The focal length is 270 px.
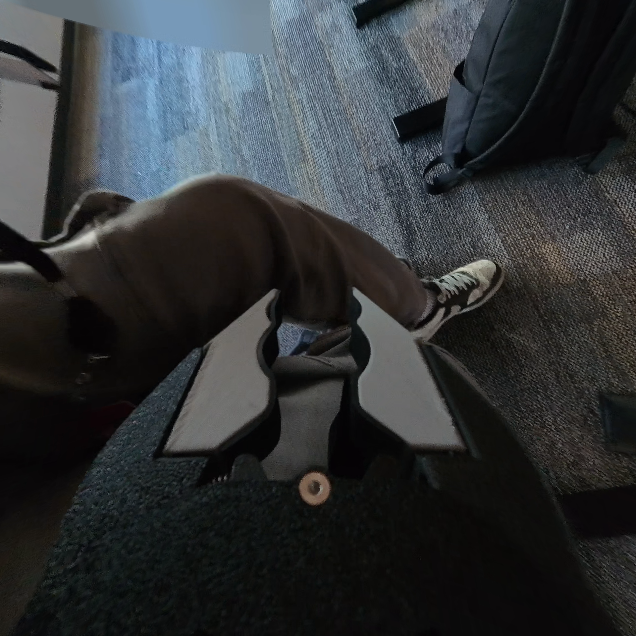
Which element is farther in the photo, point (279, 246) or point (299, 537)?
point (279, 246)

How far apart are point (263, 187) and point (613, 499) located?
0.813m

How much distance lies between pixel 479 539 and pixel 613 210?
95.0 cm

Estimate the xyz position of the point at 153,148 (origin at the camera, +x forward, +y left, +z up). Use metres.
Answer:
(1.117, 0.687, 0.710)

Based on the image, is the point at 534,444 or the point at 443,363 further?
the point at 534,444

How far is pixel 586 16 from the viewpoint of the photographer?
40.7 cm

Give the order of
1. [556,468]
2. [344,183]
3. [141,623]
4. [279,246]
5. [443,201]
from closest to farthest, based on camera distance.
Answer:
1. [141,623]
2. [279,246]
3. [556,468]
4. [443,201]
5. [344,183]

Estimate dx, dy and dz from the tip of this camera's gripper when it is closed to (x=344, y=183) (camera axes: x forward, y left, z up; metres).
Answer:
(0.695, -0.087, 0.413)

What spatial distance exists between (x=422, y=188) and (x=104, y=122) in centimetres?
148.9

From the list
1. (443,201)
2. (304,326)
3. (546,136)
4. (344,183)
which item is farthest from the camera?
(344,183)

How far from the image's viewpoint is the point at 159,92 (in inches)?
47.24

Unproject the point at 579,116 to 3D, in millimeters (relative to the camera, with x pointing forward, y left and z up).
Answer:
(537, -526, 406)

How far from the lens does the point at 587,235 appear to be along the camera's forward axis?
25.20 inches

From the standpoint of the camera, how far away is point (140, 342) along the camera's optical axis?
0.215 m

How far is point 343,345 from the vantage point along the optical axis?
0.278m

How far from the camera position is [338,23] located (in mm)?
1026

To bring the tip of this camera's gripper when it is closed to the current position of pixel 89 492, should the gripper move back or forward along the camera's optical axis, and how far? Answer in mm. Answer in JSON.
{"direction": "back", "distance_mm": 98}

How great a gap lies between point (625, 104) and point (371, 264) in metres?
0.937

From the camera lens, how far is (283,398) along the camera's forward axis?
228 mm

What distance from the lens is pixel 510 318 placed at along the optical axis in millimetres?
638

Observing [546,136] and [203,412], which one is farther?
[546,136]

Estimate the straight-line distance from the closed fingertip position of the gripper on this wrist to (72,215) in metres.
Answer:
0.216

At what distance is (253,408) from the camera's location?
7.1cm

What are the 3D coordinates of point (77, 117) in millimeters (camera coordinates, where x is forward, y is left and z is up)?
(1310, 1179, 984)

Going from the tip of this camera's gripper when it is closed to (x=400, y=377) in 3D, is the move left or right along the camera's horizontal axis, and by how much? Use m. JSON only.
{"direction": "right", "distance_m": 0.026}

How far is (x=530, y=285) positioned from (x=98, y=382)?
821 mm

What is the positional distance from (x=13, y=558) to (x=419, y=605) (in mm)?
219
